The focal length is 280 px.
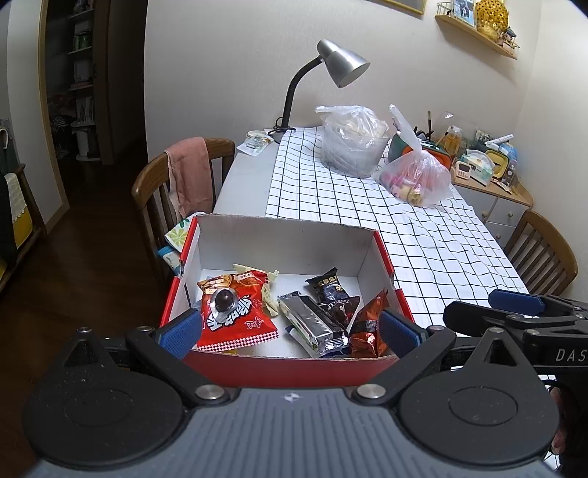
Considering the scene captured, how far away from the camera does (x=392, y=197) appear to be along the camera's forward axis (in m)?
0.717

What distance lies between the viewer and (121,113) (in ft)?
6.996

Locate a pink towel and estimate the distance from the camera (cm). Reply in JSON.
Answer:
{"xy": [188, 174], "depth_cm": 78.6}

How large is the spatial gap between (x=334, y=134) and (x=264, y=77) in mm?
448

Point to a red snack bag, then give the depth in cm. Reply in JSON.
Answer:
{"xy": [236, 317], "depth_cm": 30.7}

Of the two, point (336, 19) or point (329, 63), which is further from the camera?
point (336, 19)

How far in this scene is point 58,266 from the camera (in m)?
1.196

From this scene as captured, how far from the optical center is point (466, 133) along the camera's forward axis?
1.069 metres

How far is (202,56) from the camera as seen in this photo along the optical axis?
0.861m

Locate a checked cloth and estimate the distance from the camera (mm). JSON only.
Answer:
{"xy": [422, 236], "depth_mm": 612}

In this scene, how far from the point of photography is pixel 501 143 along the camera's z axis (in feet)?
3.338

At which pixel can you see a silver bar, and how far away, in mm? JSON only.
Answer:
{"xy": [311, 325], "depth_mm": 338}

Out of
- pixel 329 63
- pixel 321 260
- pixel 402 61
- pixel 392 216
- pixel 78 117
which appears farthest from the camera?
pixel 78 117

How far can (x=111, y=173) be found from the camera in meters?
2.079

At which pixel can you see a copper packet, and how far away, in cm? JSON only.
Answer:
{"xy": [367, 322], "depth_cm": 31.4}

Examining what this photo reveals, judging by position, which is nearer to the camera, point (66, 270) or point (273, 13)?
point (273, 13)

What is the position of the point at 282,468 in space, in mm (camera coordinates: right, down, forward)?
(-2, 40, 37)

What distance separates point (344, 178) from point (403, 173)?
0.577 ft

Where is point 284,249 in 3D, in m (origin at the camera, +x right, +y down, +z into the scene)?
(-0.011, 0.007, 0.429)

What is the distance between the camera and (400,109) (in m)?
1.023

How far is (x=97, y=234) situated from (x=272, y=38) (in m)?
1.534

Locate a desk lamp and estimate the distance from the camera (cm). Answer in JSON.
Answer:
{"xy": [330, 65], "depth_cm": 72.1}

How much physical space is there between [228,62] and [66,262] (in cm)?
141.6
